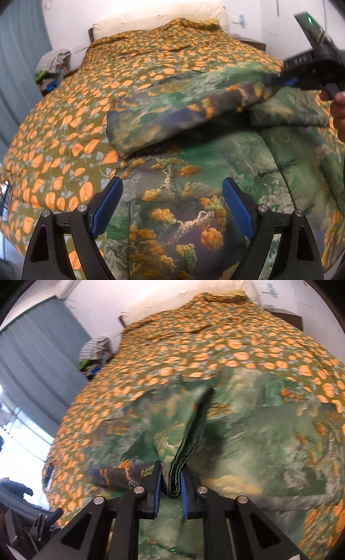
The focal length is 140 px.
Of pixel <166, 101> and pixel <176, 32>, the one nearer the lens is pixel <166, 101>.
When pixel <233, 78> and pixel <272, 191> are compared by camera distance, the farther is pixel <233, 78>.
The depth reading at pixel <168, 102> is 24.1 cm.
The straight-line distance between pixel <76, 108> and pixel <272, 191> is 63.4 cm.
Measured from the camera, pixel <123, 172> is 21.8 cm away.
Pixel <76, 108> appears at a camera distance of 45.4 cm.
